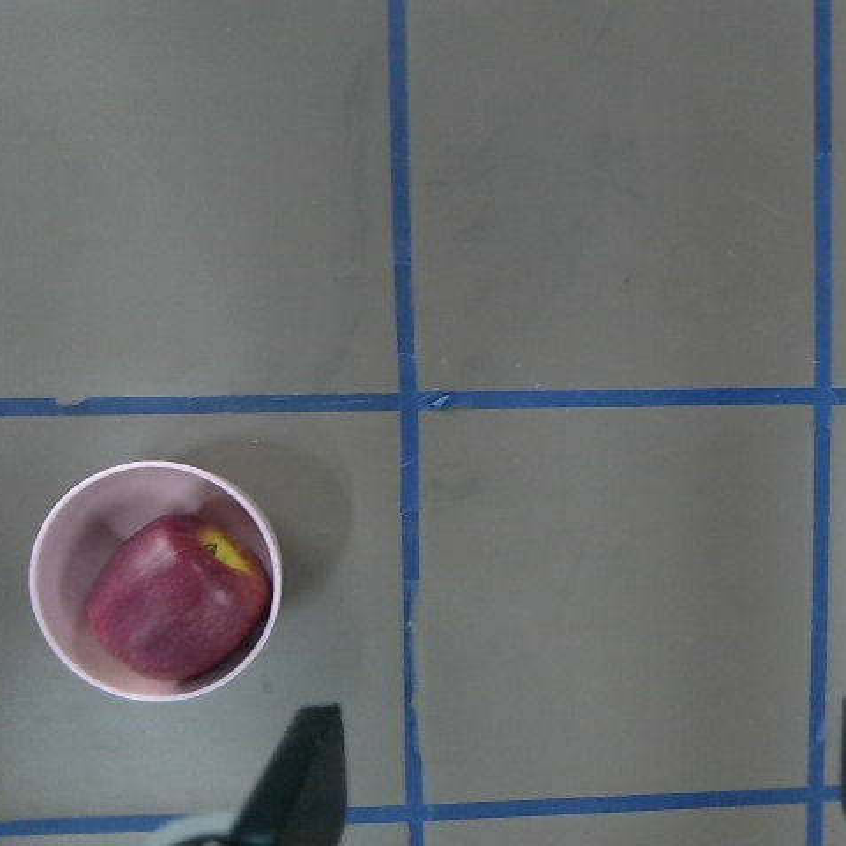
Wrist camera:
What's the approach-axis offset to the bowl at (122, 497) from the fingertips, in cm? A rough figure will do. 27
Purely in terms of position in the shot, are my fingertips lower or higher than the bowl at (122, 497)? lower
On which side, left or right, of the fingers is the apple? left
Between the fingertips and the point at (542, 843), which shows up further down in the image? the point at (542, 843)
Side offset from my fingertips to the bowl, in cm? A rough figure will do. 23 to the left
